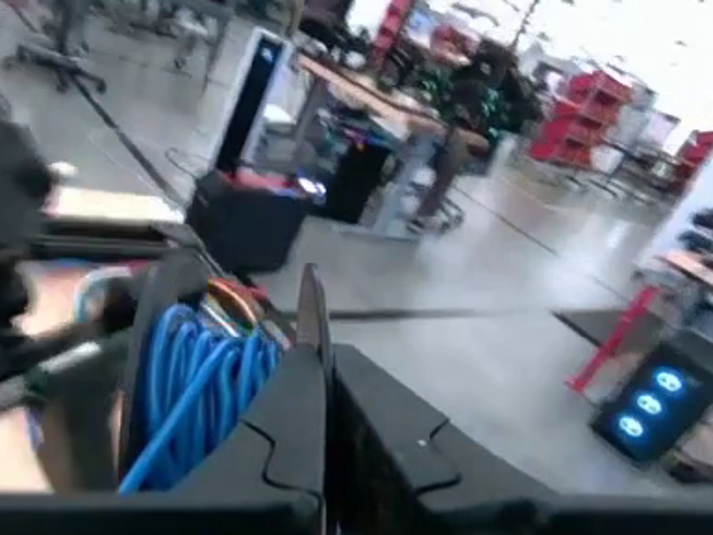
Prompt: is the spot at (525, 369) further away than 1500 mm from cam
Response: yes

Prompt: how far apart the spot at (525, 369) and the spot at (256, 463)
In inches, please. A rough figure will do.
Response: Roughly 119 in in a straight line.

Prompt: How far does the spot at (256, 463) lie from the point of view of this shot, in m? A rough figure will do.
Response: 0.06 m from the camera.

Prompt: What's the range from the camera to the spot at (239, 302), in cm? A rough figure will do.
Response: Somewhere near 66 cm.

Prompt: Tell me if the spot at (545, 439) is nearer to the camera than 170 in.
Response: yes

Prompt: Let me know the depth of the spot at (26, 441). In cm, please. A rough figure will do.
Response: It's about 40 cm away.

